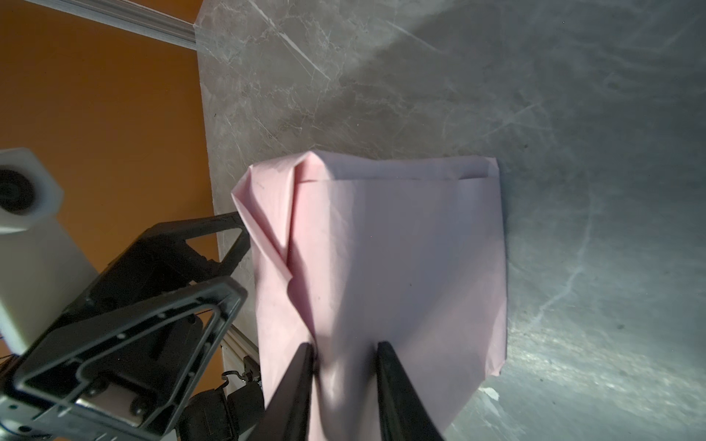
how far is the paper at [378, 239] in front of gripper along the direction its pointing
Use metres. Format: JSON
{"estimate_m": 0.009}
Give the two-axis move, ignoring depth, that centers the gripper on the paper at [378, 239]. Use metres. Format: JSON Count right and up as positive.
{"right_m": 0.012, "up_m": 0.042}
